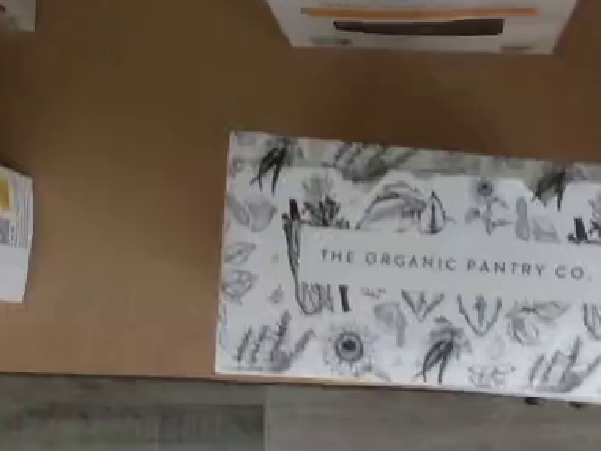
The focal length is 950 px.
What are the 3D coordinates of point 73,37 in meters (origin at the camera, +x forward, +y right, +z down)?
(0.453, -0.107, -0.089)

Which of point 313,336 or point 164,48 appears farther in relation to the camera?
point 164,48

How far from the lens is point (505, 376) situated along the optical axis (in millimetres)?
237

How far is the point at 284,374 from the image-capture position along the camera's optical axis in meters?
0.24

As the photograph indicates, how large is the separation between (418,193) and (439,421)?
27.5 centimetres

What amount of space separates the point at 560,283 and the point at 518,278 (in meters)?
0.01

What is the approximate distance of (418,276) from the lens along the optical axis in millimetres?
238

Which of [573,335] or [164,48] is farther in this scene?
[164,48]

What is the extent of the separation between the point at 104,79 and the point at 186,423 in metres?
0.18

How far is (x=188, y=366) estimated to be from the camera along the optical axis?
0.43 m

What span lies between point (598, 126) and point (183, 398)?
0.25 m

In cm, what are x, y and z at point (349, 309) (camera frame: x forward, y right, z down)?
(24.1, 1.2, 2.1)

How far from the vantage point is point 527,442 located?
0.48 metres

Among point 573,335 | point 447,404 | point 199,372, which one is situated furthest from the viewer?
point 447,404

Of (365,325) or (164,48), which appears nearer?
(365,325)

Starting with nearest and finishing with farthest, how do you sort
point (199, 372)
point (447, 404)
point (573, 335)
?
1. point (573, 335)
2. point (199, 372)
3. point (447, 404)

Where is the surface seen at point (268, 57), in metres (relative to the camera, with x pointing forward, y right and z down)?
(0.442, -0.015, -0.078)

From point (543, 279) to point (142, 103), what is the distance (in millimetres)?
262

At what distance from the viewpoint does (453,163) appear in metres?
0.24

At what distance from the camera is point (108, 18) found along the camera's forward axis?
453mm

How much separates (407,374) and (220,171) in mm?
218

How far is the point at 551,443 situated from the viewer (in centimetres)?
48.0

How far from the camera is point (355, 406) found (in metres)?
0.49
